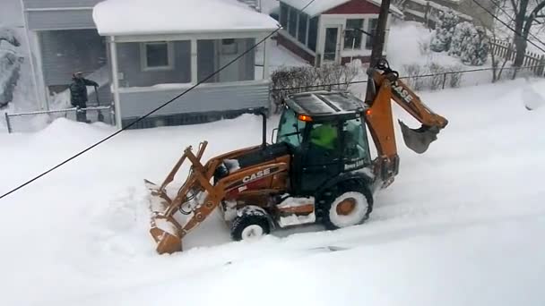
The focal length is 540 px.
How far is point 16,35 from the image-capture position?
68.5 feet

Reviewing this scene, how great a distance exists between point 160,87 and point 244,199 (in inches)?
218

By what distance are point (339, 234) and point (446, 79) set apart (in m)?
9.08

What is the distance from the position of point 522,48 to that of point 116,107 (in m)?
12.9

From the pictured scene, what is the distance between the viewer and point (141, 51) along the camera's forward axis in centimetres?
1498

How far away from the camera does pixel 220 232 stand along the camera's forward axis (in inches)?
355

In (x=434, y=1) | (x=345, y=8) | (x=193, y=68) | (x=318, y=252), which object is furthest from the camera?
(x=434, y=1)

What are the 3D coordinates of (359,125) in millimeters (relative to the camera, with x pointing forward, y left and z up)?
(8812, -1437, 450)

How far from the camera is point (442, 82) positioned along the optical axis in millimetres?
15953

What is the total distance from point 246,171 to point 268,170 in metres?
0.37

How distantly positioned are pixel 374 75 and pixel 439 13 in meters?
15.3

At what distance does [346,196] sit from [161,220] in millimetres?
3022

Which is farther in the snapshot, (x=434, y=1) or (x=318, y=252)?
(x=434, y=1)

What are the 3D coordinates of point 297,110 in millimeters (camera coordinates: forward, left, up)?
(8492, -391, 675)

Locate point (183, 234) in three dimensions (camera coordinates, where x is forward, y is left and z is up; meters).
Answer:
(8.32, 1.38, -1.27)

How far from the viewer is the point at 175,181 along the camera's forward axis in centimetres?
1041

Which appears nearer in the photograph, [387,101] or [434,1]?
[387,101]

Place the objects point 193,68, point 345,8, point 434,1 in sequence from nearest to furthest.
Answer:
point 193,68 < point 345,8 < point 434,1

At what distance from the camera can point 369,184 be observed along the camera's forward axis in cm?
922

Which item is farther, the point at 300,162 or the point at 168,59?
the point at 168,59

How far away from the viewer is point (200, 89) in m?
13.5

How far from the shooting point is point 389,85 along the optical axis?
912 centimetres

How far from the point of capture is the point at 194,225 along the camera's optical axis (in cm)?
834
